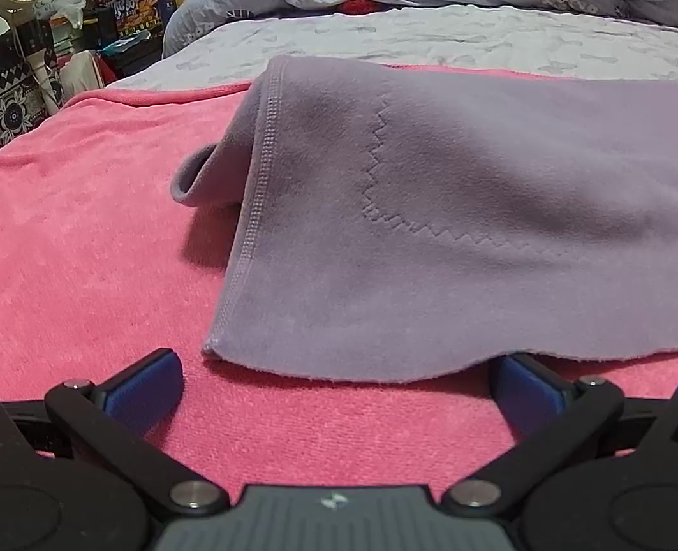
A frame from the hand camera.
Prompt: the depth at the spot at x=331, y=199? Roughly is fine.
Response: 173 mm

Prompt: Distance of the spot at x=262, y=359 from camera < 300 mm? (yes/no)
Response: yes

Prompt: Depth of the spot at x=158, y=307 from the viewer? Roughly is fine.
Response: 185 mm

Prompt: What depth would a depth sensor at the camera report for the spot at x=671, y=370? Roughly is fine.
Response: 131 mm

